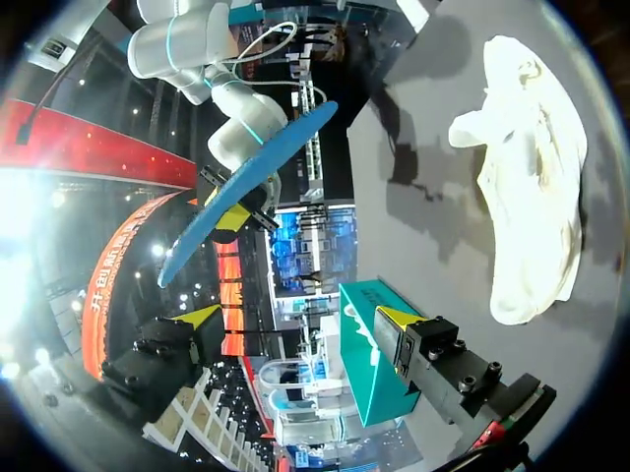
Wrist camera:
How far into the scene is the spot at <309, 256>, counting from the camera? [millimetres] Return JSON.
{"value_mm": 6045}

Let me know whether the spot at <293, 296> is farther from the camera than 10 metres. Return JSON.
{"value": false}

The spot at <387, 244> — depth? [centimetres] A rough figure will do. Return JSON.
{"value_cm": 60}

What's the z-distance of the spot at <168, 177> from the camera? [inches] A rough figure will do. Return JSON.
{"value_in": 148}

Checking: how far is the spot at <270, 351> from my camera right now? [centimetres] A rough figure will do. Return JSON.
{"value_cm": 597}

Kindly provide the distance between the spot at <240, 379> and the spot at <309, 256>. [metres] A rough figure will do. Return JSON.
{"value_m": 4.59}

